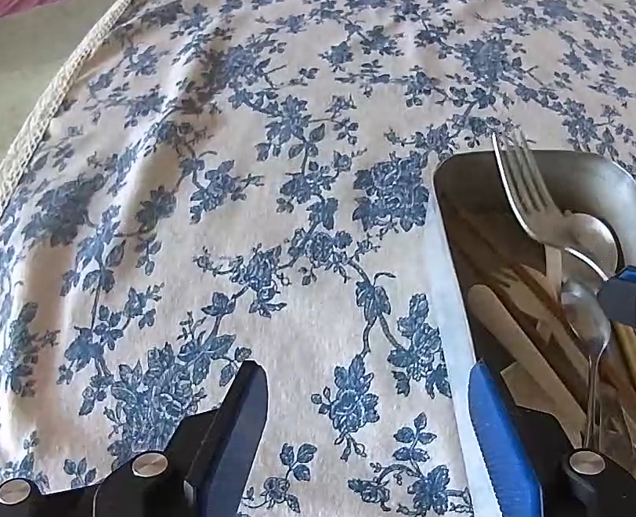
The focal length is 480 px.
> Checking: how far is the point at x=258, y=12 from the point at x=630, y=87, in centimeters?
39.4 cm
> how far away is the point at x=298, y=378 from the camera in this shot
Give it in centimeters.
23.4 cm
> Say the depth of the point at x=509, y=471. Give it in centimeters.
7.8 cm
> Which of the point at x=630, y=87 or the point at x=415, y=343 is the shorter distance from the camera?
the point at x=415, y=343
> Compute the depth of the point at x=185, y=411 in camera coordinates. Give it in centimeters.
22.5 cm
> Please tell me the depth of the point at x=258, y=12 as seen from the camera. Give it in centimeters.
47.3 cm
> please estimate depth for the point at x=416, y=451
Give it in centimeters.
20.6 cm
